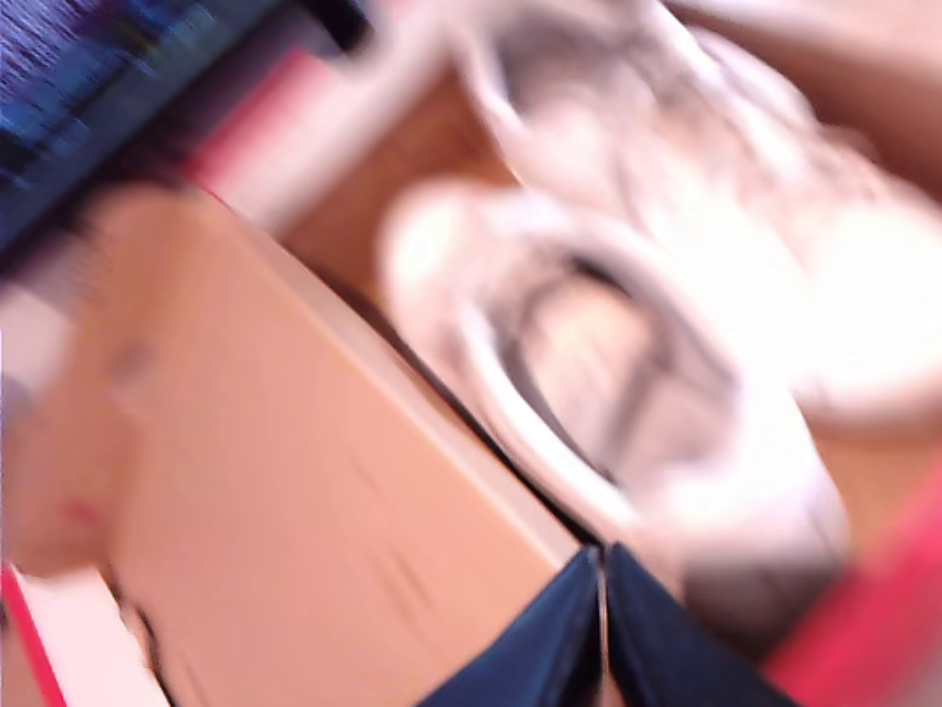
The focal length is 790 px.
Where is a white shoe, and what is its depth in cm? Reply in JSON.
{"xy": [549, 315], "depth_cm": 32.7}
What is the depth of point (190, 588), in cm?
35.0
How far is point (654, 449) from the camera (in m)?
0.318
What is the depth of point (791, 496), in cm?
23.4
